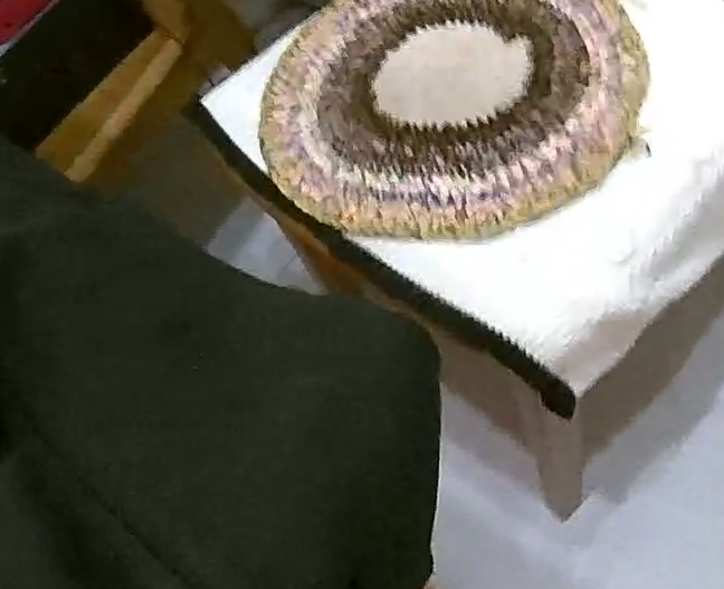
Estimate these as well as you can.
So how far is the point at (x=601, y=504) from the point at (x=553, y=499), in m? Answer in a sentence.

The actual distance between the point at (x=601, y=504) and the point at (x=553, y=499) is close to 0.061 m.

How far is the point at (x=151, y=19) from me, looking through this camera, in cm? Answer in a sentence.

From the lens, the point at (x=151, y=19) is about 92.2 cm away.

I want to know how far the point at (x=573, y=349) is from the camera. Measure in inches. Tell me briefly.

The depth of the point at (x=573, y=349) is 22.8 in.

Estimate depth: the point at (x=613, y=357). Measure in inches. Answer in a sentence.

From the viewpoint of this photo, the point at (x=613, y=357) is 24.4 in away.

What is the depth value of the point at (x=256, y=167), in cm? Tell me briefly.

The point at (x=256, y=167) sits 73.1 cm from the camera.

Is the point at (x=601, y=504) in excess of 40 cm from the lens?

yes

